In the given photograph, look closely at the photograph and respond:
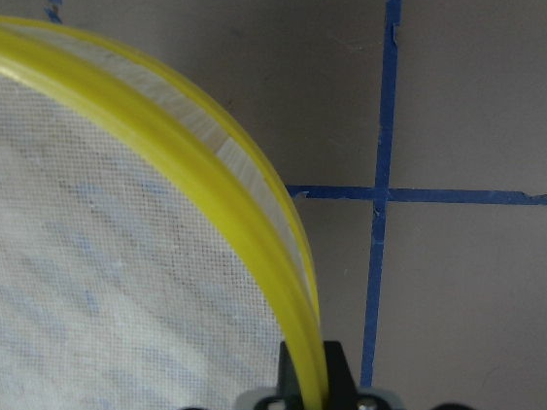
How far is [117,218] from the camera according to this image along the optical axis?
0.532 feet

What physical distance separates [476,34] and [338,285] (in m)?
0.206

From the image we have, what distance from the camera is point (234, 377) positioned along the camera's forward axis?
172 mm

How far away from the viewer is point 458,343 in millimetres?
368

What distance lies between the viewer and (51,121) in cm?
14.7

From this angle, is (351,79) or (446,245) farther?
(446,245)

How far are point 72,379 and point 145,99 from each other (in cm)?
13.5

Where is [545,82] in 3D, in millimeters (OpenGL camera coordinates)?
(185, 84, -305)

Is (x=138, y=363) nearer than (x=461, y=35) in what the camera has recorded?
Yes

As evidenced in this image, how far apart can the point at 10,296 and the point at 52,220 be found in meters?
0.041

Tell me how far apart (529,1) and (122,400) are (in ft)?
1.084

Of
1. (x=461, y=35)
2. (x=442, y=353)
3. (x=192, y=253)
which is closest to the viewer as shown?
(x=192, y=253)

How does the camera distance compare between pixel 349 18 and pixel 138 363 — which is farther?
pixel 349 18

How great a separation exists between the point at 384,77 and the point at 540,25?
105 mm

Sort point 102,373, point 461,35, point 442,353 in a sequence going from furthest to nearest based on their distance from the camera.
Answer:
point 442,353, point 461,35, point 102,373

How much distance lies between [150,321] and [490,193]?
26.4cm

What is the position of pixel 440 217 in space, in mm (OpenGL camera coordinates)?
(125, -9, -338)

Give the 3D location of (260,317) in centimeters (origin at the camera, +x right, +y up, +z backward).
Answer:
(-0.4, -4.0, -15.9)

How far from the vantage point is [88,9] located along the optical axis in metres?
0.320

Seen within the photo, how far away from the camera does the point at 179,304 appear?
16.9 cm

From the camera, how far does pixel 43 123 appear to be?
14.8 cm

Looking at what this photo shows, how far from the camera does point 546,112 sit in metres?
0.311

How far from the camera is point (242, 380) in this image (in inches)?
6.76
